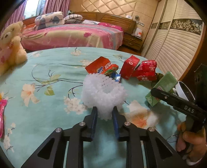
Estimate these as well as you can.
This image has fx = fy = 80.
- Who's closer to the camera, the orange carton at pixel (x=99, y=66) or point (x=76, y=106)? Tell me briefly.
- The closer one is point (x=76, y=106).
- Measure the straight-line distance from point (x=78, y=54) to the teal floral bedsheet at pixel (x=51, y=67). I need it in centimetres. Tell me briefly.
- About 10.6 centimetres, straight-line.
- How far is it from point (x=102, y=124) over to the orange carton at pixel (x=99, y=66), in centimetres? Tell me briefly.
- 12.0 centimetres or so.
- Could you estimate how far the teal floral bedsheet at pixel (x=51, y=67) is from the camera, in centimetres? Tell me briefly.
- 19.1 centimetres or so.
